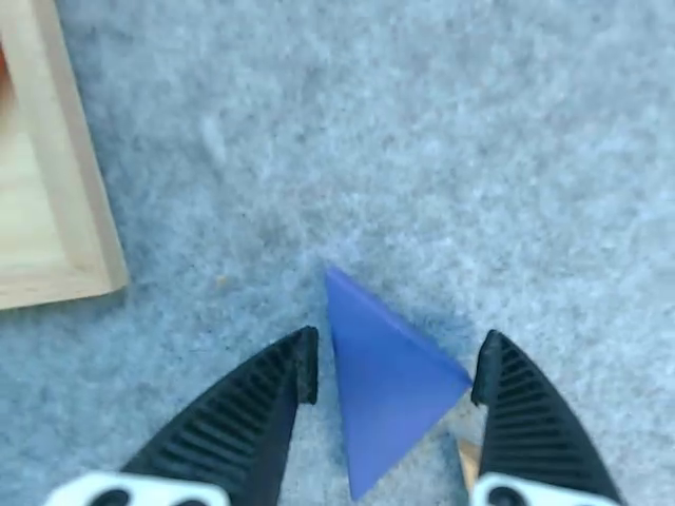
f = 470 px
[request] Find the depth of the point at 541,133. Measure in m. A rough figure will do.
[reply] 0.11
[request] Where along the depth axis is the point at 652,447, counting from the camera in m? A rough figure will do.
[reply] 0.13
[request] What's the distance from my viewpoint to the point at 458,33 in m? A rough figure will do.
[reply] 0.11
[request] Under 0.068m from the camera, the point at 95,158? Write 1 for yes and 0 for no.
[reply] 0
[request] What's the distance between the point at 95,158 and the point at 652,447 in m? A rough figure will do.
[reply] 0.17
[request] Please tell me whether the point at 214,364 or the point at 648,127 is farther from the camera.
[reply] point at 214,364
